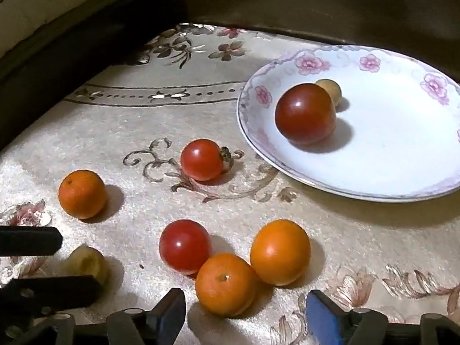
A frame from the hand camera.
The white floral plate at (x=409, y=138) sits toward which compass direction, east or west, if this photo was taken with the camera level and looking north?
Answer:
east
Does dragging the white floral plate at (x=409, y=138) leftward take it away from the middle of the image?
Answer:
no
